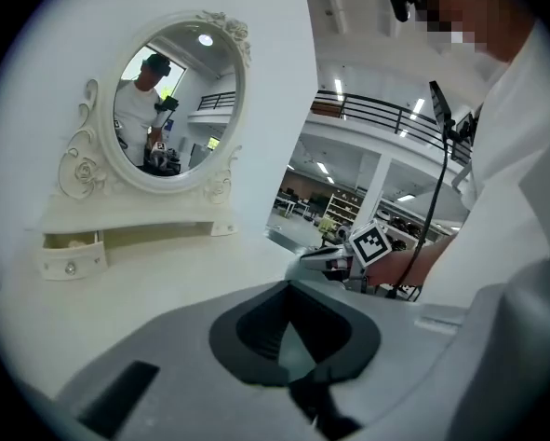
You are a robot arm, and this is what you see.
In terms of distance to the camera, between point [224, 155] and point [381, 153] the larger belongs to point [381, 153].
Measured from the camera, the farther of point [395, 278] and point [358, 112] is point [358, 112].
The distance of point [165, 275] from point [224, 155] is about 52 cm.
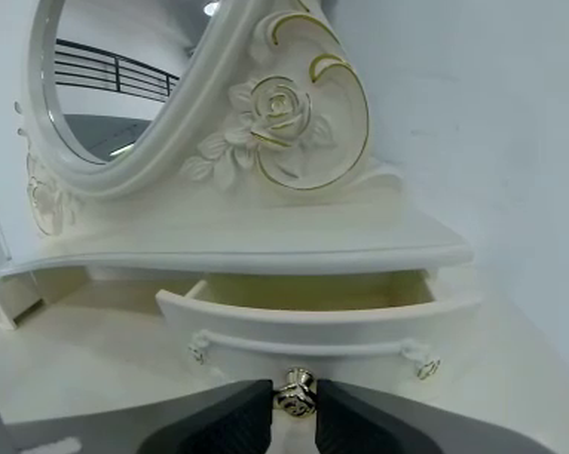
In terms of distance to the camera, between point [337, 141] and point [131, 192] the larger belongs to point [131, 192].
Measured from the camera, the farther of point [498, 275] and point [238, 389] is point [498, 275].
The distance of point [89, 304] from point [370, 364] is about 40 cm.
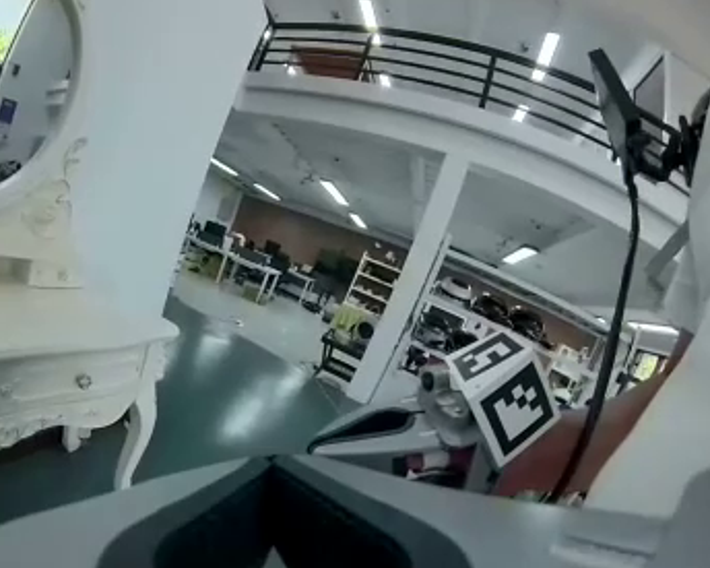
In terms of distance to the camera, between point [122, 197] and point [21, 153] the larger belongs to point [122, 197].
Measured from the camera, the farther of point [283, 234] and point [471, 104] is point [283, 234].
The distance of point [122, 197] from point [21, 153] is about 40 cm.
